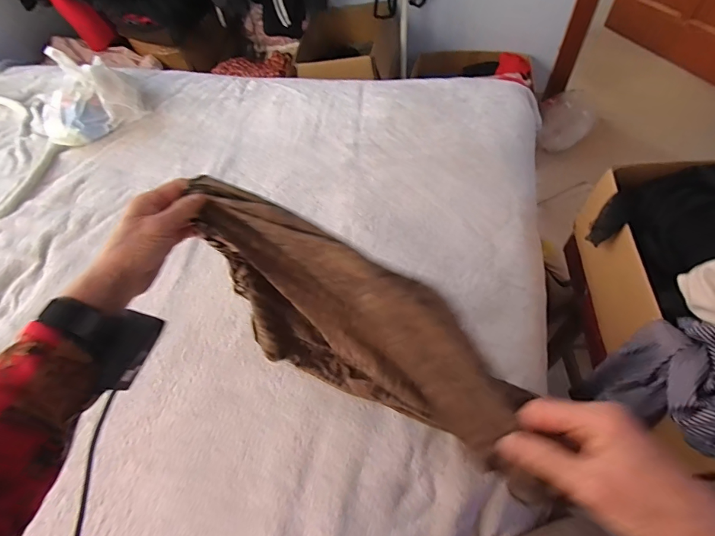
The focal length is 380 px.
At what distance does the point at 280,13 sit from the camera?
1.130 m

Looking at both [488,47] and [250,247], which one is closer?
[250,247]

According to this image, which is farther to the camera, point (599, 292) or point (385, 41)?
point (385, 41)

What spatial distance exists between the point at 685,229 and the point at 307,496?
25.40 inches

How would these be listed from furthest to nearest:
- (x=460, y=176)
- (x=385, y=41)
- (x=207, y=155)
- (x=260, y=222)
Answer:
(x=385, y=41) > (x=207, y=155) > (x=460, y=176) > (x=260, y=222)

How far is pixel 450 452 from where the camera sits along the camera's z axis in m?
0.516

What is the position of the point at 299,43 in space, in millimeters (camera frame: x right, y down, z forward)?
(-210, -819, 1389)

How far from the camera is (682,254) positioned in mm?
522

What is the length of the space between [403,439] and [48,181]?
3.012 feet

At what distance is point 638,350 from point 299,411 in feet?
1.534

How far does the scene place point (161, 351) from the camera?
628 millimetres

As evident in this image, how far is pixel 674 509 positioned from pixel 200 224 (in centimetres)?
44.7

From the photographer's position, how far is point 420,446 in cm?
52.9

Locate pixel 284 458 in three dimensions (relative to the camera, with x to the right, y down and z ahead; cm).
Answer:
(-10.2, 26.5, 53.1)

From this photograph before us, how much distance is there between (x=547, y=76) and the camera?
1.556 metres

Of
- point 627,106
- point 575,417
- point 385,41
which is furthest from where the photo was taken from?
point 627,106

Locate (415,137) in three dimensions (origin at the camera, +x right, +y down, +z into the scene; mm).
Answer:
(125, -286, 832)

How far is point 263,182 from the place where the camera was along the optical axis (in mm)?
800

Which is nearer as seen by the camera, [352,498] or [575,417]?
[575,417]

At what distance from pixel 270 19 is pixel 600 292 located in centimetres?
115.0

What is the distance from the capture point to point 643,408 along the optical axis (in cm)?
49.4

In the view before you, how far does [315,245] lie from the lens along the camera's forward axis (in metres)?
0.372

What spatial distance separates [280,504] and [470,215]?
22.14 inches
